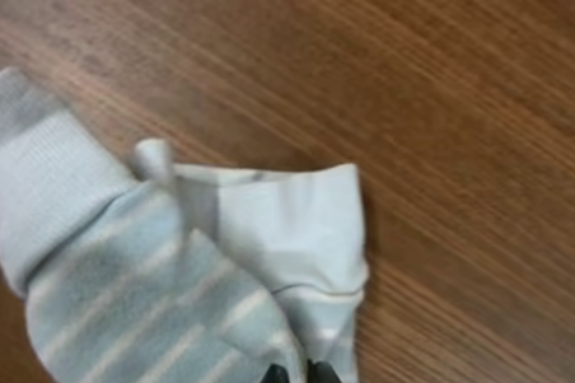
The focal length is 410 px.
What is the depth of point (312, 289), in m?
0.119
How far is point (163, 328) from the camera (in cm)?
11.3
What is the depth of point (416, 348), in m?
0.124
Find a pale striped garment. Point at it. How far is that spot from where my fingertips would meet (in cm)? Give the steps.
Where the fingertips would meet: pixel (306, 379), depth ≈ 9.5 cm
Pale striped garment: pixel (188, 274), depth ≈ 11.4 cm
Ahead = object depth - fingertip depth = 11.4 - 9.5 = 1.9 cm
Right of the fingertips ≈ -3.3 cm
Down from the fingertips ≈ -2.2 cm
Straight-line distance = √(ahead² + right² + down²) = √(1.9² + (-3.3)² + (-2.2)²) = 4.4 cm
